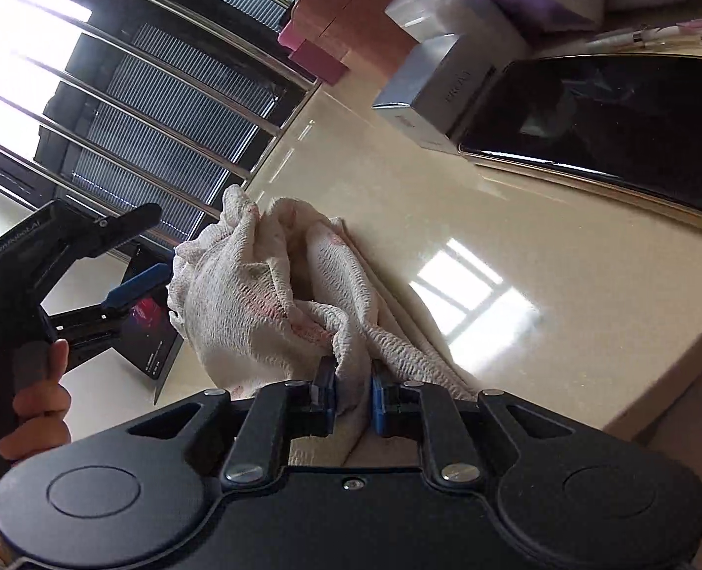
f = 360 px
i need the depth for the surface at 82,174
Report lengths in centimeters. Close to 74.8 cm.
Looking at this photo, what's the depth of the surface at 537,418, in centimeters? That's 7.3 cm.
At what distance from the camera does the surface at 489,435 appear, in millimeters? Its depth is about 76 mm.
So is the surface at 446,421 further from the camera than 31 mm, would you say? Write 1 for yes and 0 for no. 1
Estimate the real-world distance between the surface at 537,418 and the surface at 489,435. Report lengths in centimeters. About 1.2 cm apart.
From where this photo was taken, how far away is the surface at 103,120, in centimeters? 67.6 cm, roughly.
